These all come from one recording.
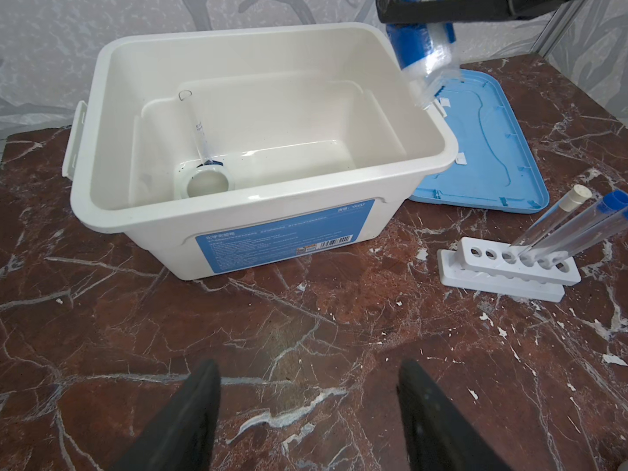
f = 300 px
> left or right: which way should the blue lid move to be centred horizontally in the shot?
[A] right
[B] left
B
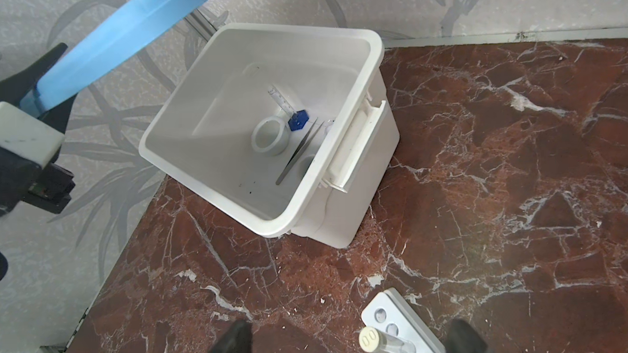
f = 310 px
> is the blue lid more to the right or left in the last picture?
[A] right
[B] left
B
